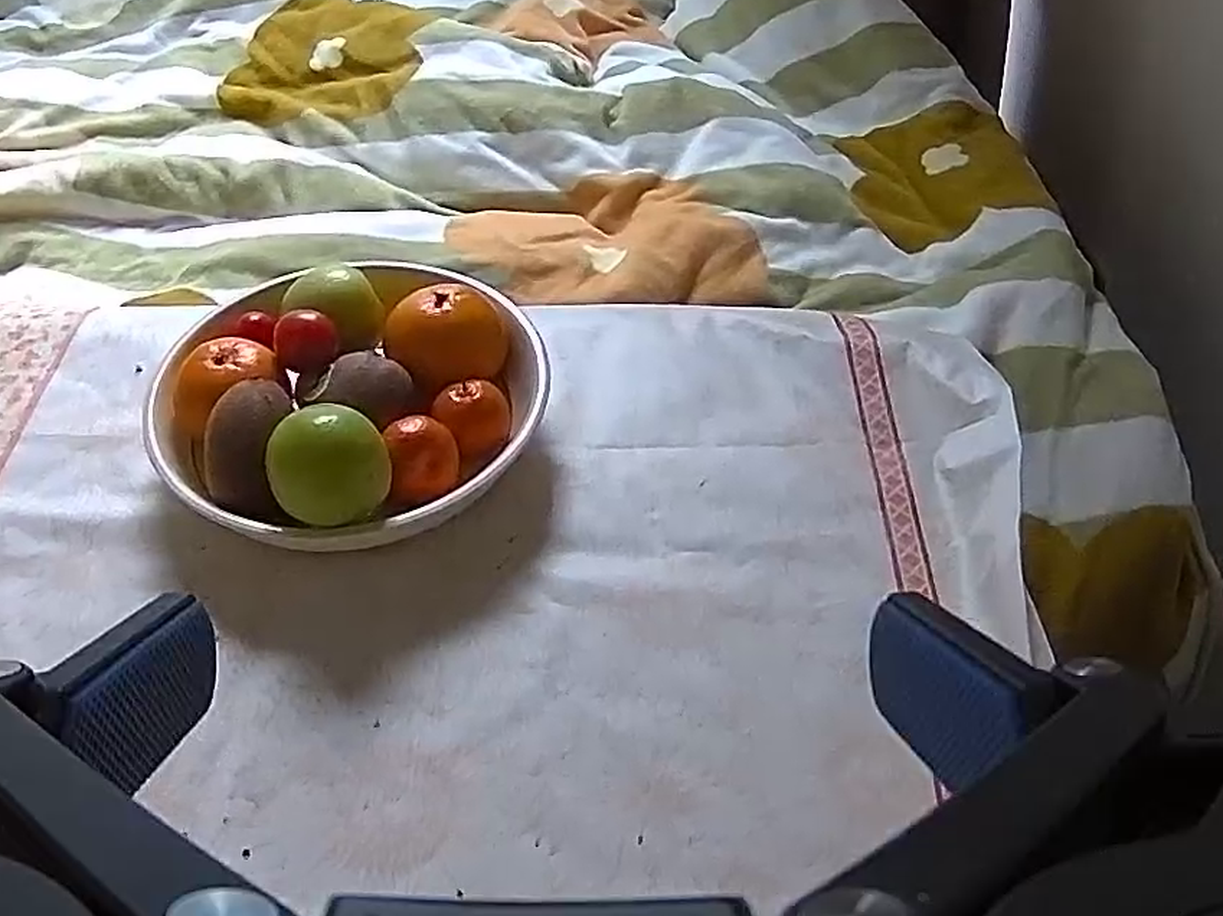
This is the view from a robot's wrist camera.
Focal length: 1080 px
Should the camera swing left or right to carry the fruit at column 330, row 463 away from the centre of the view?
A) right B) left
A) right
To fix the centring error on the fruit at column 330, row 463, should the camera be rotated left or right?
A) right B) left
B) left
